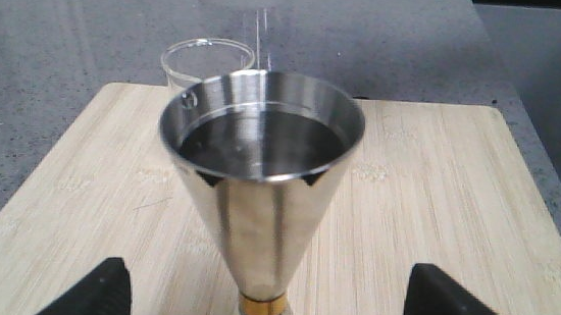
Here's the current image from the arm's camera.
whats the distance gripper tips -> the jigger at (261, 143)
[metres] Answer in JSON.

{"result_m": 0.041}

